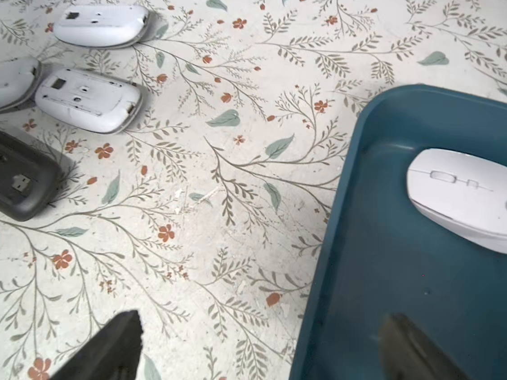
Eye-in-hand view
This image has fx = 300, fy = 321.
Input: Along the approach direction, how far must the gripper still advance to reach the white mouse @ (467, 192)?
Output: around 12.5 centimeters
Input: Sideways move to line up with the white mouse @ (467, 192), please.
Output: right 14.7 centimeters
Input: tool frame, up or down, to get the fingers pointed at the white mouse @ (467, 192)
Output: down
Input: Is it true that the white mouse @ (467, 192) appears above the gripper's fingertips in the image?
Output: yes
